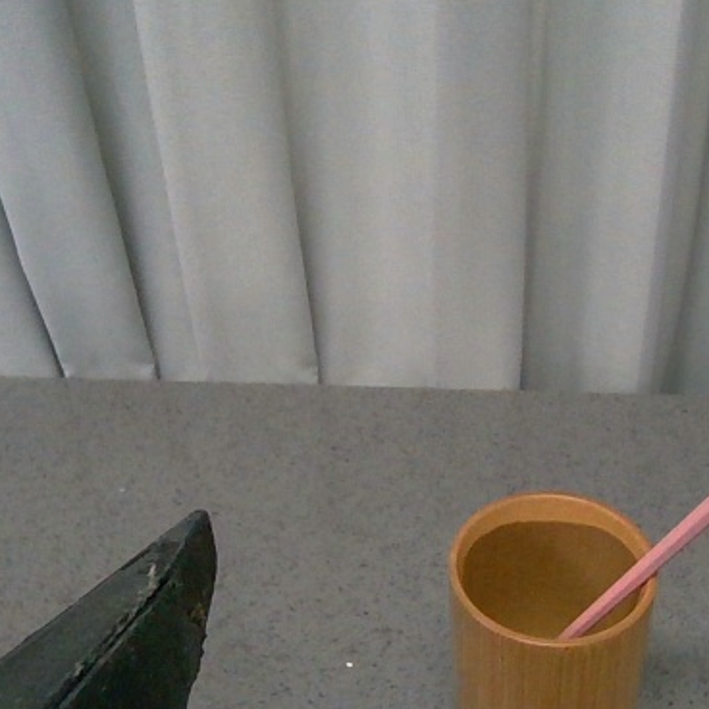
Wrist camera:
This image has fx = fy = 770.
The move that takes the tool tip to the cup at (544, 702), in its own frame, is 2.6 cm to the right, 18.8 cm down and 11.0 cm forward.
